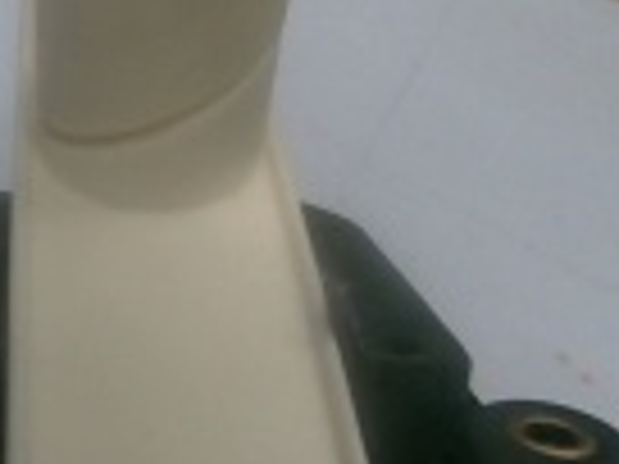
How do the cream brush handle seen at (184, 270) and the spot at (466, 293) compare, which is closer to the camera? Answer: the cream brush handle seen at (184, 270)
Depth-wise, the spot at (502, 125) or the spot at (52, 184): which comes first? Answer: the spot at (52, 184)
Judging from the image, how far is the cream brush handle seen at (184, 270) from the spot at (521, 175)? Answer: 21.3 cm
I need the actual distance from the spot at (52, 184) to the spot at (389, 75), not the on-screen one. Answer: 21.6 cm
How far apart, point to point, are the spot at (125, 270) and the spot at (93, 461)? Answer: 1.9 cm
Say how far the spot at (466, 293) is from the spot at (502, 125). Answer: 7.4 cm
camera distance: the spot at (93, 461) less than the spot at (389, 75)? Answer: yes
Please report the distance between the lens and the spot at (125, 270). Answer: 9.0 cm
